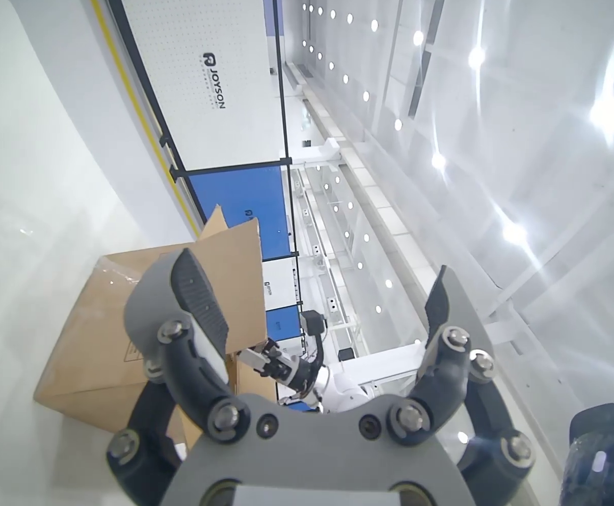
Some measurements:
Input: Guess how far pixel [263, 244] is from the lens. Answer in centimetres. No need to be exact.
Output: 345 centimetres.
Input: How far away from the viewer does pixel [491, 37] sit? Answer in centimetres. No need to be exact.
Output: 291 centimetres.
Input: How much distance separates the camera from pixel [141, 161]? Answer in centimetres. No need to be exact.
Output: 187 centimetres.
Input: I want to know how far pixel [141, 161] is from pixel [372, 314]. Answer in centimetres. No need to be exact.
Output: 606 centimetres.
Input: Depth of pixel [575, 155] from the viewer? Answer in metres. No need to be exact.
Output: 2.39 metres.
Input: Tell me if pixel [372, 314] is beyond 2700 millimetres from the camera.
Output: Yes.
